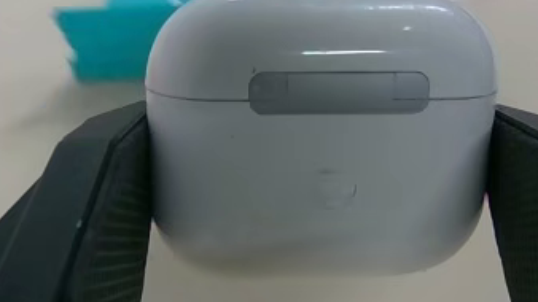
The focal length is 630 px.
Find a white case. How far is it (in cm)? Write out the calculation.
Location: (319, 118)
Endpoints: (149, 127), (488, 131)
Size in pixels = √((488 − 149)² + (131 − 127)²) = 339 px
True size ≈ 5.0 cm
Distance from the camera = focal length × true size / size in pixels = 630 × 5.0 / 339 = 9.3 cm
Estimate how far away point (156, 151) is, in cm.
9.3
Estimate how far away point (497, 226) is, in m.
0.095
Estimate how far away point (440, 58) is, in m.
0.089
